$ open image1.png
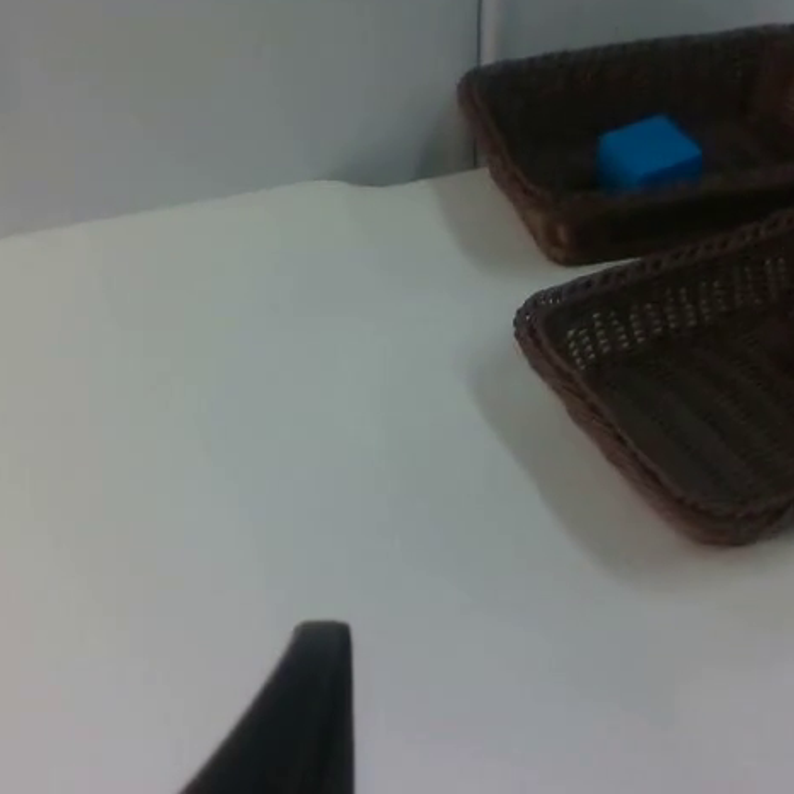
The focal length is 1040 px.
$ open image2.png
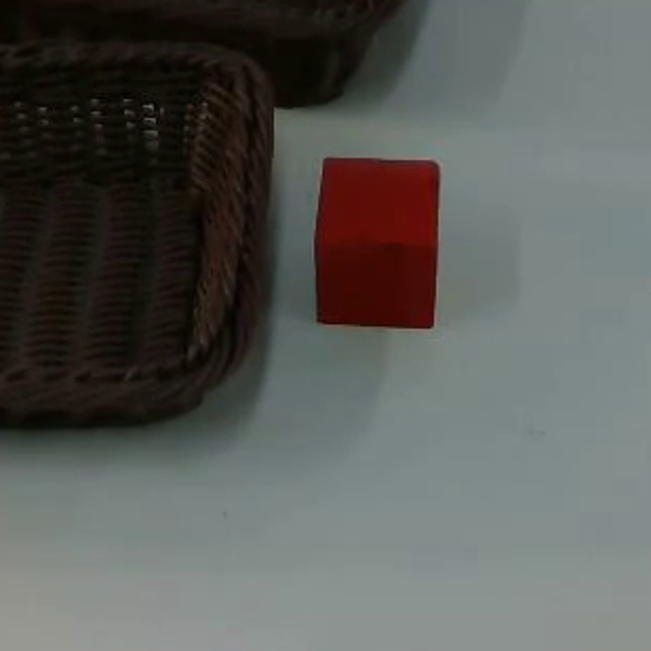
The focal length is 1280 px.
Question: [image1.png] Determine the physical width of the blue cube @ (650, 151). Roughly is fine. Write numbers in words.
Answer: Six centimetres.

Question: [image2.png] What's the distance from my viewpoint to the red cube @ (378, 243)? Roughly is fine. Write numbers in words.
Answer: Forty-nine centimetres.

